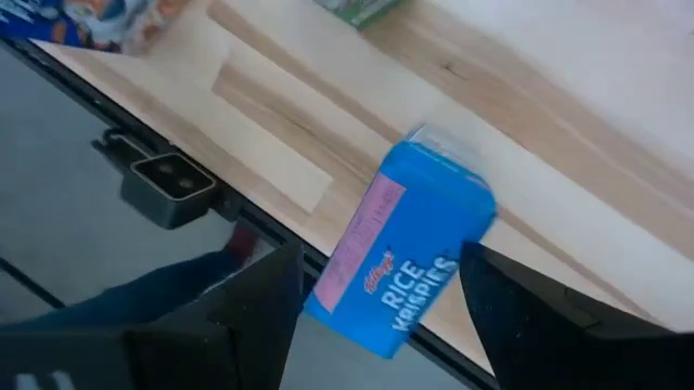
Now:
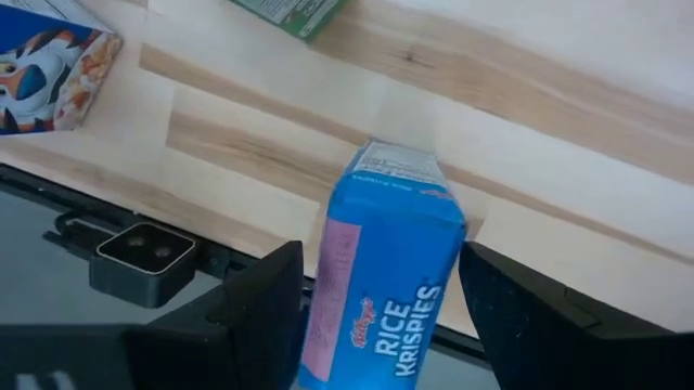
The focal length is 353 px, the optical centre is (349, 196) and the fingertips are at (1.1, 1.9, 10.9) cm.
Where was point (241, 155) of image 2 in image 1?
[274, 116]
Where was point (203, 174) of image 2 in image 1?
[237, 125]
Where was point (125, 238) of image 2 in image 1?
[157, 163]
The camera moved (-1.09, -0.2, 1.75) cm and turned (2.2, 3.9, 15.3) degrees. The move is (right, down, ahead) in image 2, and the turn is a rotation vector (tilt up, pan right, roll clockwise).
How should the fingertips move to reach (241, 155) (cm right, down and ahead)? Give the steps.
Match in image 1: (274, 116)
Lens distortion: small
Corrected for the turn = (274, 116) rotated by (-2.2, -3.9, -15.3) degrees = (232, 155)
Parallax in x = 232 - 241 = -9 px, too small to triangulate
Depth ~ 22.7 cm
Right of the camera = (x - centre x) * depth / focal length = (241 - 349) * 22.7 / 353 = -6.9 cm
Down from the camera = (y - centre y) * depth / focal length = (155 - 196) * 22.7 / 353 = -2.6 cm
Offset = (right, down, depth) - fingertips = (-6.9, -2.6, 22.7) - (1.1, 1.9, 10.9) = (-8.0, -4.5, 11.8) cm
Between the fingers? no
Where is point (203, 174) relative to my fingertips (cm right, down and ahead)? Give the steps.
Match in image 1: (237, 125)
Lens distortion: small
Corrected for the turn = (237, 125) rotated by (-2.2, -3.9, -15.3) degrees = (197, 173)
Parallax in x = 197 - 203 = -6 px, too small to triangulate
Depth ~ 23.5 cm
Right of the camera = (x - centre x) * depth / focal length = (203 - 349) * 23.5 / 353 = -9.7 cm
Down from the camera = (y - centre y) * depth / focal length = (174 - 196) * 23.5 / 353 = -1.5 cm
Offset = (right, down, depth) - fingertips = (-9.7, -1.5, 23.5) - (1.1, 1.9, 10.9) = (-10.8, -3.4, 12.6) cm
Between the fingers? no
